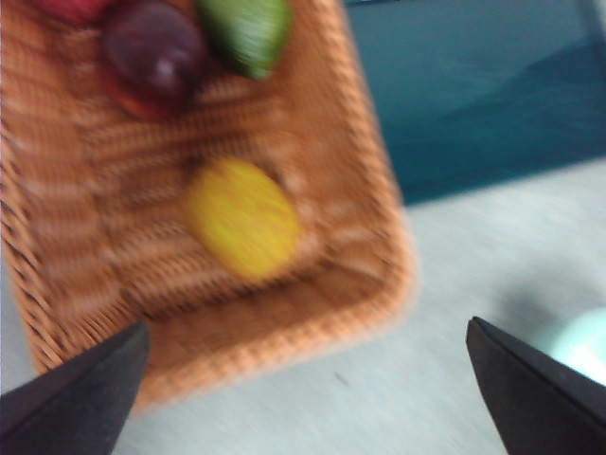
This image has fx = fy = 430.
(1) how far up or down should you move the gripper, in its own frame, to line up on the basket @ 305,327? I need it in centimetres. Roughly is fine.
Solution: 6 centimetres down.
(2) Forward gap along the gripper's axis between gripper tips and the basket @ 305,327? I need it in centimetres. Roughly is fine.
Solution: Roughly 9 centimetres.
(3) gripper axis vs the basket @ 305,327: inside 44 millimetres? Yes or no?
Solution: No.
